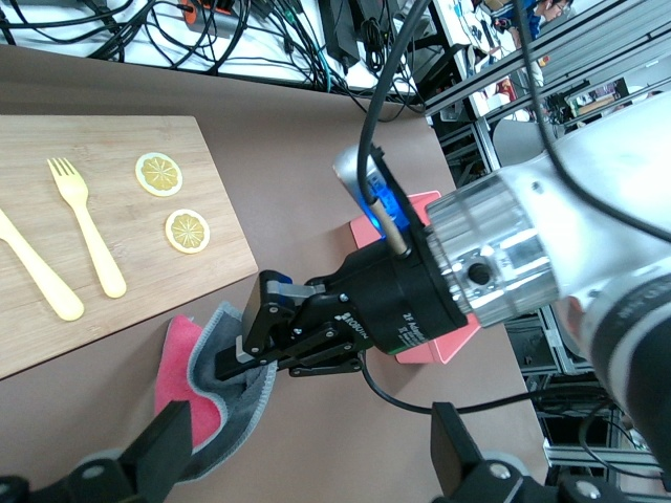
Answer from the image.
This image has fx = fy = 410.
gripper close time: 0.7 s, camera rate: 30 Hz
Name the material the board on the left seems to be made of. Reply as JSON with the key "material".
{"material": "wood"}
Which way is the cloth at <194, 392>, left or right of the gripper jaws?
left
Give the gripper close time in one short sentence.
The gripper close time is 0.7 s.
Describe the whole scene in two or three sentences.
A robot arm with a black gripper reaches over a brown table, near a folded pink and grey cloth. To the left is a board holding pale yellow cutlery and two lemon slices. Tangled black cables lie along the top, and a cluttered workspace is visible in the background.
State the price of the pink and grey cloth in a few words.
Can't tell from the photo.
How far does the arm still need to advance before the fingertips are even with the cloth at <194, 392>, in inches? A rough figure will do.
7
